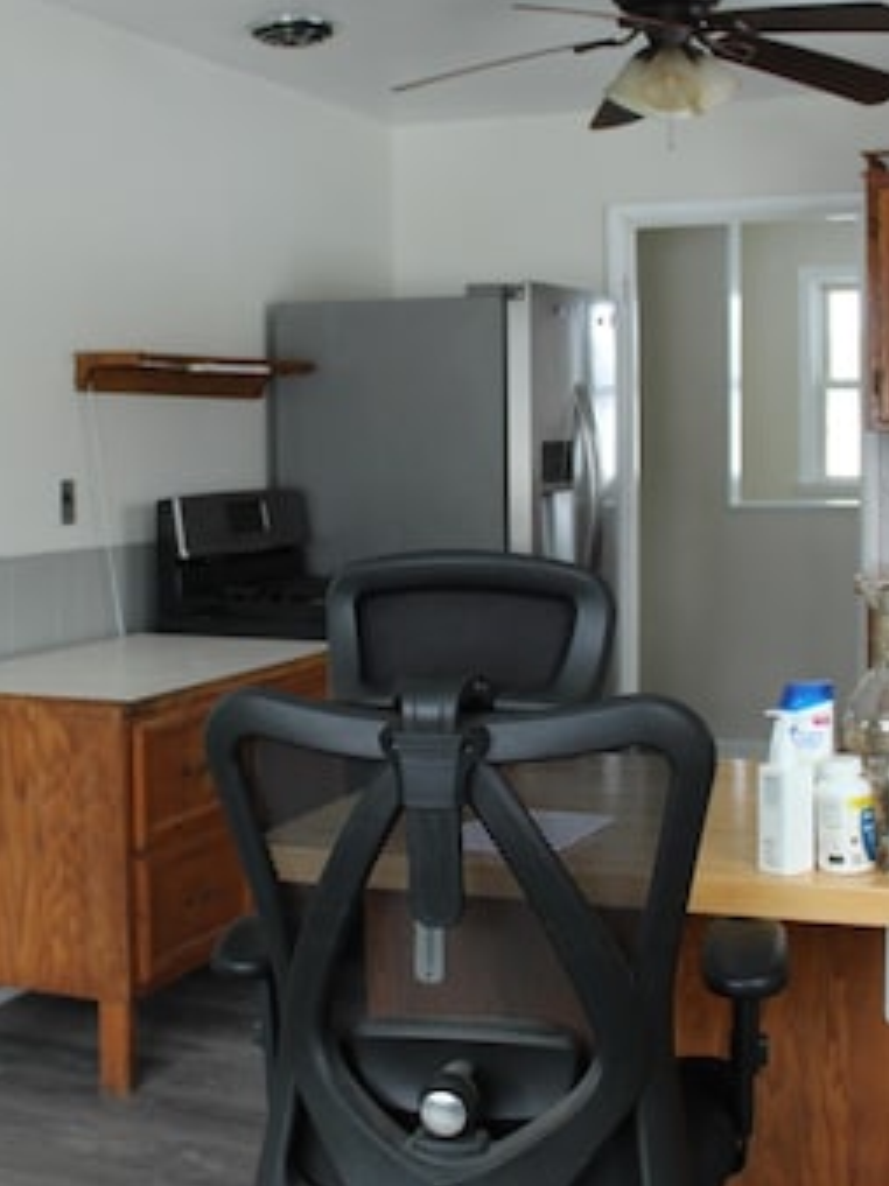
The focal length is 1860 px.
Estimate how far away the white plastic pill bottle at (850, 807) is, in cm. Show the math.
Edge pixels: (844, 753), (848, 875)
True size ≈ 13.2 cm
Apparent size = √((848 − 844)² + (875 − 753)²) = 122 px
Distance = focal length × true size ÷ apparent size = 1860 × 13.2 ÷ 122 = 201.2 cm
